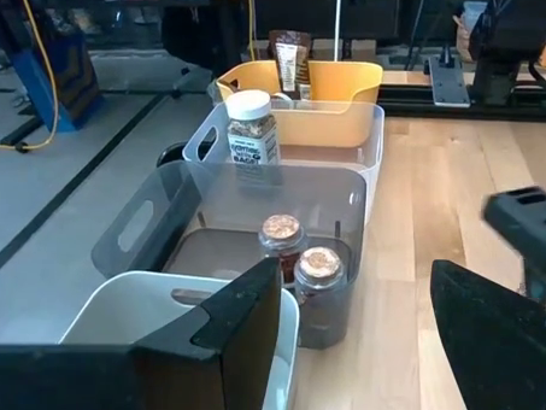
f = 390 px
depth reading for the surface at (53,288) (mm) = 1520
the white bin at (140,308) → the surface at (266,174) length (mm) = 159
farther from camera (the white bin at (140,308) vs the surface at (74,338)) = white bin at (140,308)
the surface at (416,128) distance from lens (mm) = 540
